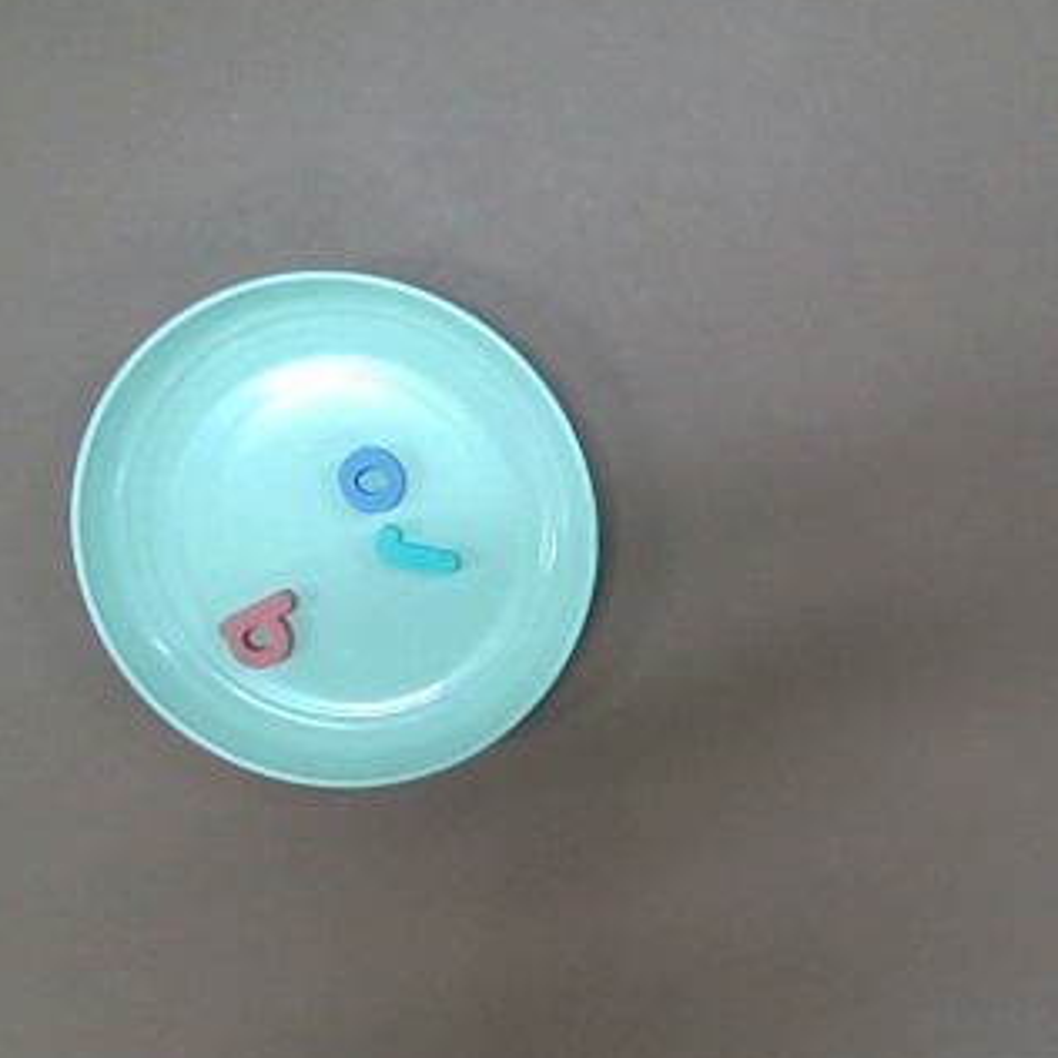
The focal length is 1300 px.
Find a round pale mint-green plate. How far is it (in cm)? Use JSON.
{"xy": [252, 440], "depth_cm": 49.7}
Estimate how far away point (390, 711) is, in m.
0.524
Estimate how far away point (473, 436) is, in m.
0.500
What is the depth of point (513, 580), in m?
0.514
